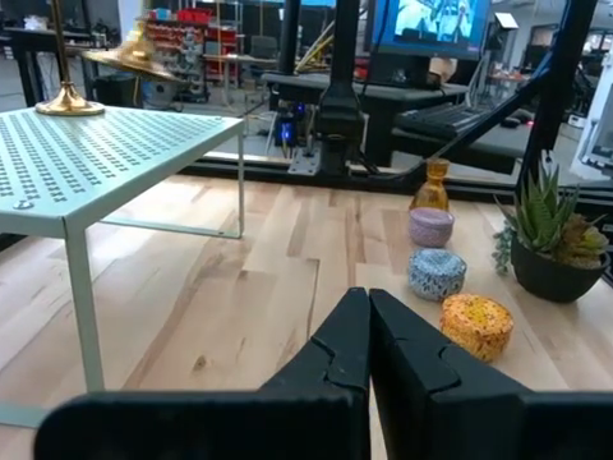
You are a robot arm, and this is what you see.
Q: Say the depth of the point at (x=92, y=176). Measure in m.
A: I'd say 0.280 m.
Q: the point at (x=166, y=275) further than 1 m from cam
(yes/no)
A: no
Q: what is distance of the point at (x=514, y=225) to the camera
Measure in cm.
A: That's 47.7 cm.
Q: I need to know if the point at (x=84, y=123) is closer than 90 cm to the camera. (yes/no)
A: yes
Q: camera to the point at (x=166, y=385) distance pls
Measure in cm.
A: Looks like 33.1 cm.
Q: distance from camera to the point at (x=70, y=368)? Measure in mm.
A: Depth: 347 mm.
